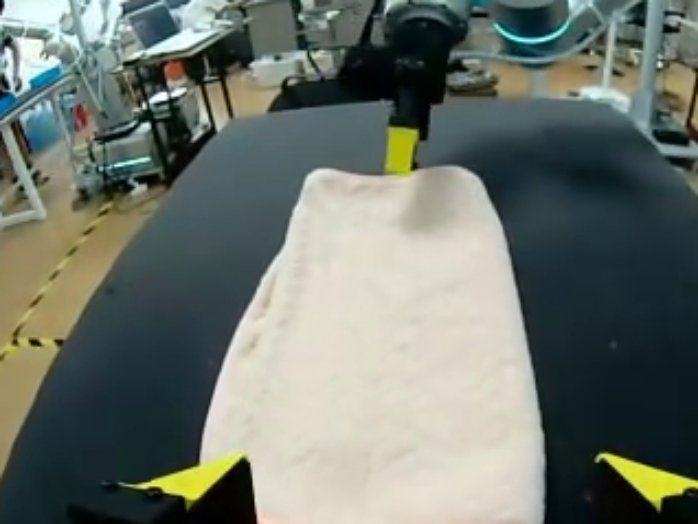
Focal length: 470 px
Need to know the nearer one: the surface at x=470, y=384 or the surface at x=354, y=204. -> surface at x=470, y=384
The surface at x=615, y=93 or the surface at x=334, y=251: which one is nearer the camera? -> surface at x=334, y=251
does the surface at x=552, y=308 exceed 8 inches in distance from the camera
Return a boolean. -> true
